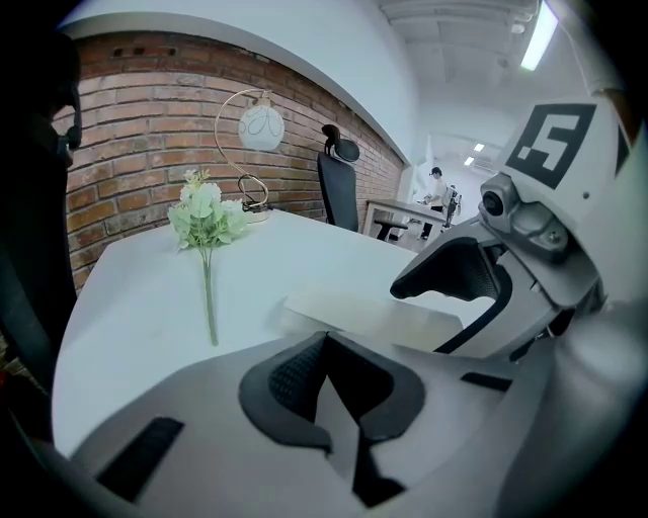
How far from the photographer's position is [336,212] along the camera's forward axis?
0.758m

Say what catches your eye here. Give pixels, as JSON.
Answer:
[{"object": "case", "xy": [363, 312]}]

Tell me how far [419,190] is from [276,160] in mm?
3912

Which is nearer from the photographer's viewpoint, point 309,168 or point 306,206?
point 309,168

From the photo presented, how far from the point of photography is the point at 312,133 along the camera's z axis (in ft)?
2.377

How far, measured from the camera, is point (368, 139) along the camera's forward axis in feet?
3.858

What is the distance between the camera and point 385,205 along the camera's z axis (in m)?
1.494

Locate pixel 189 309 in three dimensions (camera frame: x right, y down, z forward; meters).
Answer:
(-0.152, 0.057, 0.129)

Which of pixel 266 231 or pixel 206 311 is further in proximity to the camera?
pixel 266 231

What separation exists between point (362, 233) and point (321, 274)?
1.684 m

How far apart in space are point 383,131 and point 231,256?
160.3 centimetres

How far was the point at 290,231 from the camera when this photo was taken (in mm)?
378

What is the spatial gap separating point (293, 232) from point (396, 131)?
6.034 feet

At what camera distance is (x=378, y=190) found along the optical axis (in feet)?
5.779

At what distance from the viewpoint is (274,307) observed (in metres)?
0.156

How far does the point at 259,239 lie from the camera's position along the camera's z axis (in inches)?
12.33

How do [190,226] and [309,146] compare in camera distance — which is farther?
[309,146]

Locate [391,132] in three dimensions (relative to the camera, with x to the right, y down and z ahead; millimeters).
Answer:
(642, -1278, 1212)
